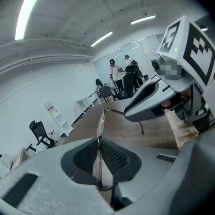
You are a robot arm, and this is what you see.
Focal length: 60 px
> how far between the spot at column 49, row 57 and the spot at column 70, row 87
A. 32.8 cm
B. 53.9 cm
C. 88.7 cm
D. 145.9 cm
D
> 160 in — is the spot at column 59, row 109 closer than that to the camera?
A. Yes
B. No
A
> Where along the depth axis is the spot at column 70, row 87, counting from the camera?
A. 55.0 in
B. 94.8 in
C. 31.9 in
B
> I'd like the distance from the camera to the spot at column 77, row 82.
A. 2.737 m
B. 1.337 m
A
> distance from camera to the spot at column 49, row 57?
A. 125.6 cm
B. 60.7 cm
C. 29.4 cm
A
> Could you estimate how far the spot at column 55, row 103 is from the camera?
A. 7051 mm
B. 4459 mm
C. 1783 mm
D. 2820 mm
C
